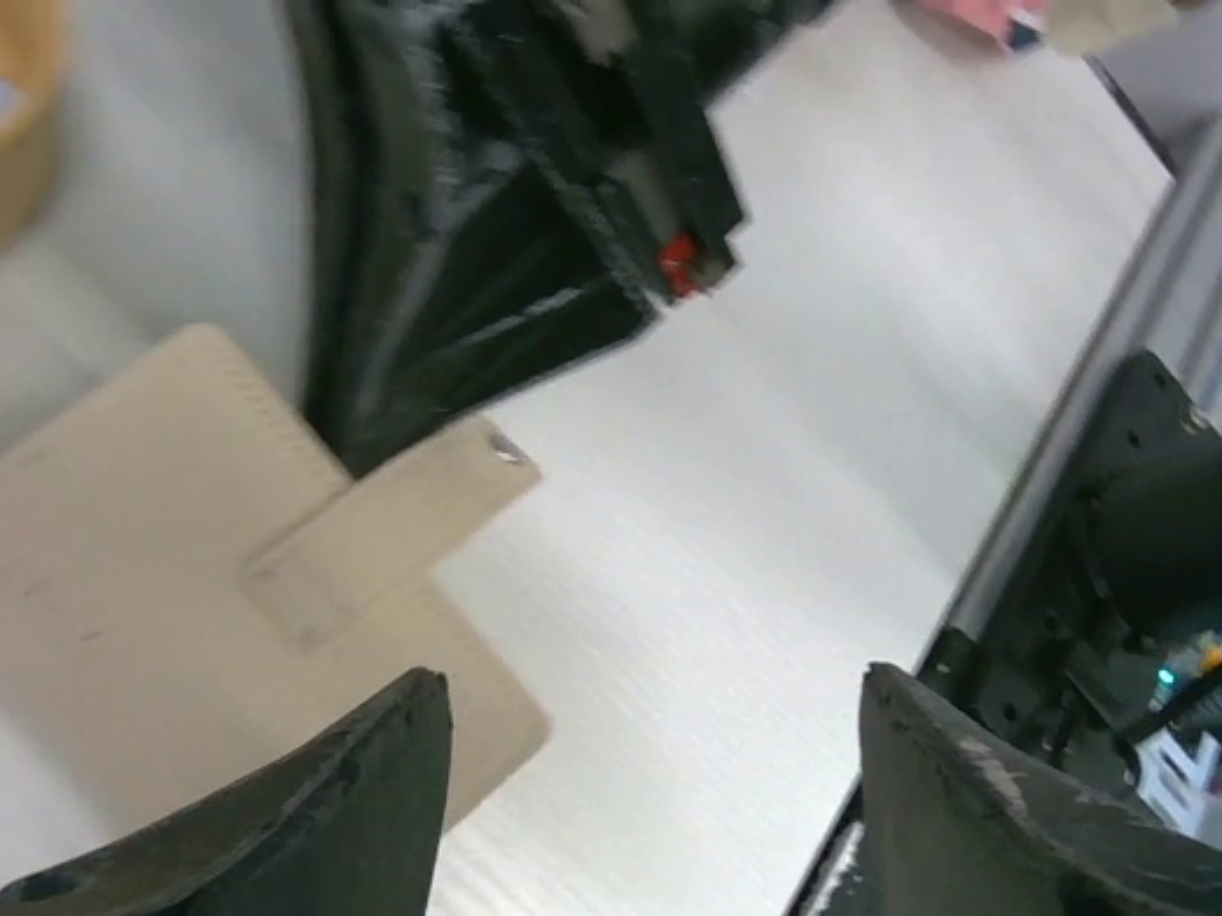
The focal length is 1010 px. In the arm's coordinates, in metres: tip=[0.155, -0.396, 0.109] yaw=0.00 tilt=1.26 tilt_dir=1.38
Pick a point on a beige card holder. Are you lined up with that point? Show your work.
Beige card holder: at (178, 590)
Spot straight below the gripper: (443, 769)
Offset right in the image ≈ -0.061 m
Offset up in the image ≈ 0.030 m
Image right, in the arm's axes = (cos(yaw), sin(yaw)) = (cos(0.00), sin(0.00)) = (1.000, 0.000)
Image up, in the arm's axes = (-sin(yaw), cos(yaw)) = (0.000, 1.000)
Move = offset right × image right + offset up × image up = -0.061 × (1.000, 0.000) + 0.030 × (0.000, 1.000) = (-0.061, 0.030) m
Goal = tip + move = (0.155, -0.396) + (-0.061, 0.030) = (0.094, -0.366) m
Distance to move = √((-0.061)² + 0.030²) = 0.068 m
Lined up (within 0.02 m)? 0.068 ≥ 0.02, so no
